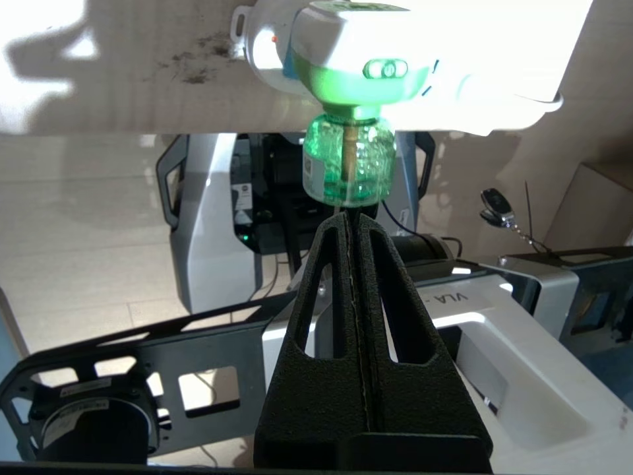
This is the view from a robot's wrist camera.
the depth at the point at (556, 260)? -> 492 mm
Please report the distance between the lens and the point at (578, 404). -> 322 mm
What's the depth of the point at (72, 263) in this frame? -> 1146 mm
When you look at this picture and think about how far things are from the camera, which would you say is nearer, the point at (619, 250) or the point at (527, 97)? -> The point at (527, 97)
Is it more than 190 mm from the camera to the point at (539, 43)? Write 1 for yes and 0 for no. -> 1
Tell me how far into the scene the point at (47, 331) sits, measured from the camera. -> 1275 mm
